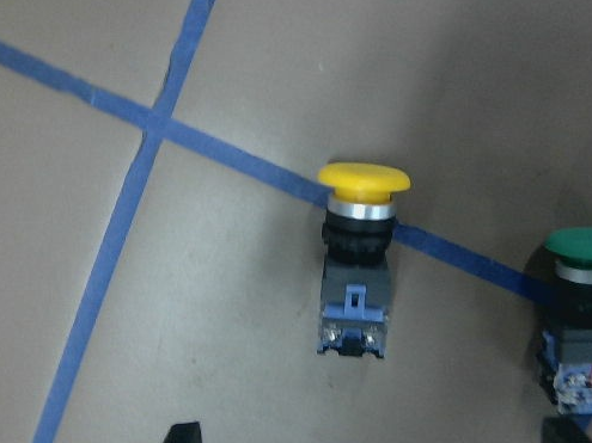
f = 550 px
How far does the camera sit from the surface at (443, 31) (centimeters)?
The surface at (443, 31) sits about 24.6 cm away.

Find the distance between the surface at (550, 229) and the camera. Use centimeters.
Around 25.3 cm.

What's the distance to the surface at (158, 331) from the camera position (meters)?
Approximately 0.273 m.

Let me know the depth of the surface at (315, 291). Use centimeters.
Somewhere near 26.5 cm.

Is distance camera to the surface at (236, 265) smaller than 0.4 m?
Yes.

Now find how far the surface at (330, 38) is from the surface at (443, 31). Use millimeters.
~50 mm

